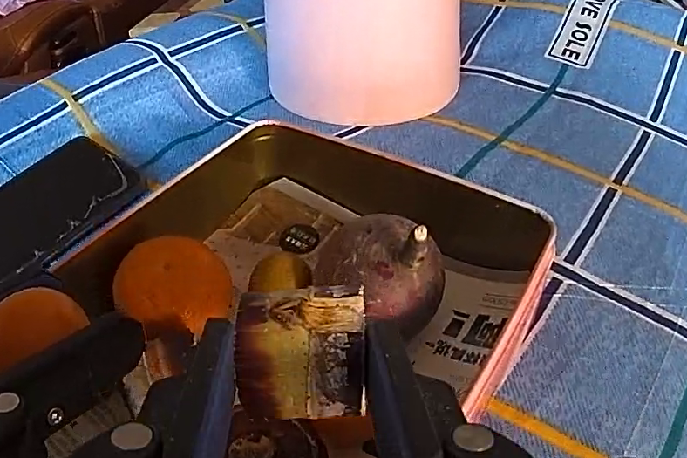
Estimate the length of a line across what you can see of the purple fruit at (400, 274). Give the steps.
True span ~ 4.5 cm
Opposite edges: (335, 232), (440, 301)
Span in the image = sqrt((440 - 335)**2 + (301 - 232)**2) = 126 px
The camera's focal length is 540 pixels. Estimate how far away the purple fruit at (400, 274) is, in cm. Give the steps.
Distance from the camera = focal length * true span / span in the image = 540 * 4.5 / 126 = 19.3 cm
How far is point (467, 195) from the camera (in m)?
0.206
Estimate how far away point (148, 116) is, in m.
0.350
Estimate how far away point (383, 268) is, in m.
0.178
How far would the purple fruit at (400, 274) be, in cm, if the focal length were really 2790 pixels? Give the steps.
Distance from the camera = focal length * true span / span in the image = 2790 * 4.5 / 126 = 99.6 cm
